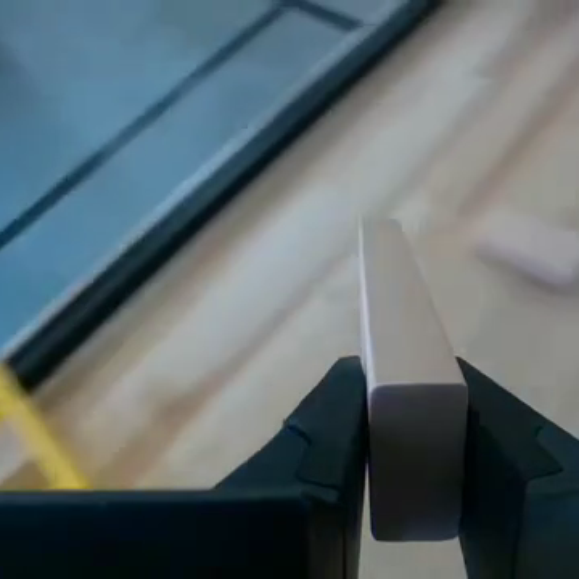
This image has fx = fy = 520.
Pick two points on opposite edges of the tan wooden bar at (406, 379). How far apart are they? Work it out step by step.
True size ≈ 1.5 cm
Opposite edges: (365, 382), (463, 376)
Size in pixels = √((463 - 365)² + (382 - 376)²) = 98 px
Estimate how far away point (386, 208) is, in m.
0.33
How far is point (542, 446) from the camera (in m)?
0.07
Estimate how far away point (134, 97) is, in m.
1.81
